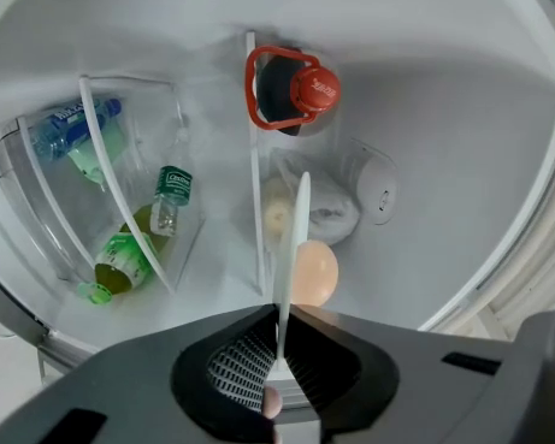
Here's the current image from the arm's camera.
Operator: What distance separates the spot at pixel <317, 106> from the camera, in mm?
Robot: It's 123mm away.
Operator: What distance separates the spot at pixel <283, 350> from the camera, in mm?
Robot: It's 95mm away.
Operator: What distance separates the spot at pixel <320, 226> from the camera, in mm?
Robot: It's 372mm away.
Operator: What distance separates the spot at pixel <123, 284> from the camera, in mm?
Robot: It's 301mm away.
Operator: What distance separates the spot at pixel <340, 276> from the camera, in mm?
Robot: It's 393mm away.
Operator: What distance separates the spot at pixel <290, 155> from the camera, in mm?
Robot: It's 451mm away.
